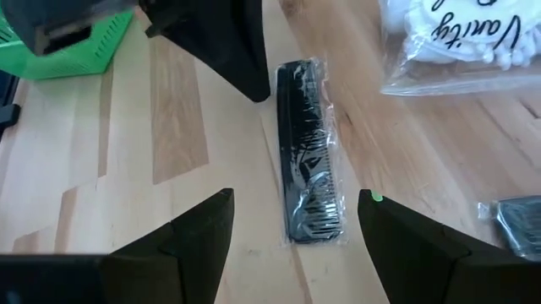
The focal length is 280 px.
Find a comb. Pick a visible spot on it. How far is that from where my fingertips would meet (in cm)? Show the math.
Where the fingertips would meet: at (297, 200), depth ≈ 10.9 cm
Comb: at (308, 186), depth ≈ 16.0 cm
Ahead = object depth - fingertip depth = 16.0 - 10.9 = 5.1 cm
Right of the fingertips ≈ 1.1 cm
Down from the fingertips ≈ 0.0 cm
Straight-line distance = sqrt(ahead^2 + right^2 + down^2) = sqrt(5.1^2 + 1.1^2 + 0.0^2) = 5.2 cm
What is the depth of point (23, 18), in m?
0.096
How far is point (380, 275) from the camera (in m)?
0.088
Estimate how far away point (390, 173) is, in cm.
14.9
